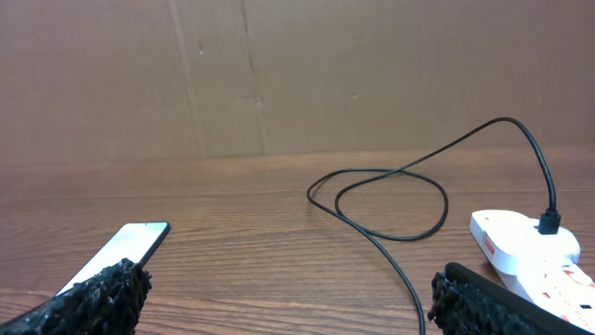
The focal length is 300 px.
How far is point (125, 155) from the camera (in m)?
0.712
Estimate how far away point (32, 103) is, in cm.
68.8
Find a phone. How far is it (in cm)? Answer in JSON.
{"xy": [133, 245], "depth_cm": 40.3}
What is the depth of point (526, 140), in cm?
56.9
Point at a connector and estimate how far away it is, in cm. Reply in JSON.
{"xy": [550, 217], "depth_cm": 26.4}
